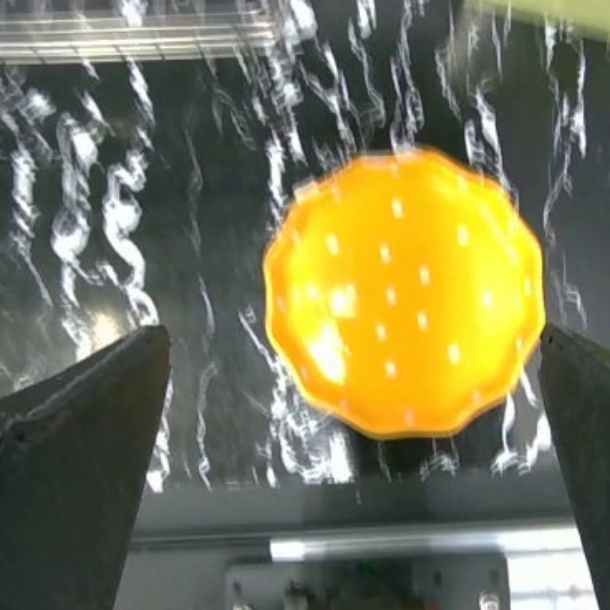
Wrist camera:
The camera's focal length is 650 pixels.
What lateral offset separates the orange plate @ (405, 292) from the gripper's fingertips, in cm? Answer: right: 3.6
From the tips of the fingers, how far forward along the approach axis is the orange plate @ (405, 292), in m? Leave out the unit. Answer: 0.196
